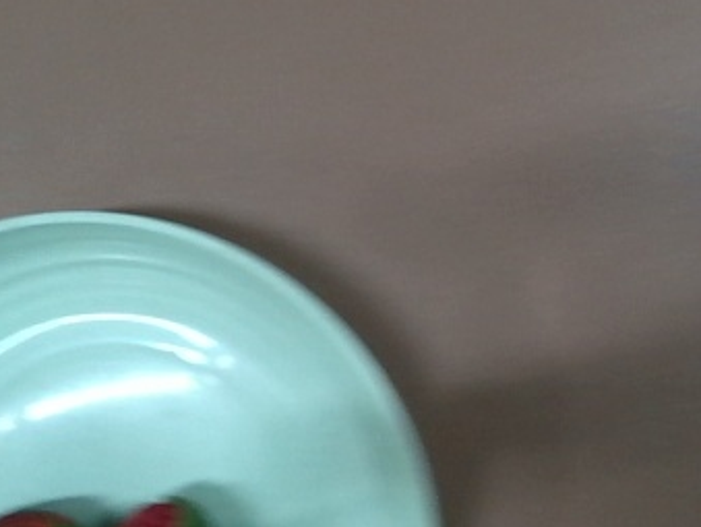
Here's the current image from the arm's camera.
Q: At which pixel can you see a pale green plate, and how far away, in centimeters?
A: (158, 323), 24.8 centimetres
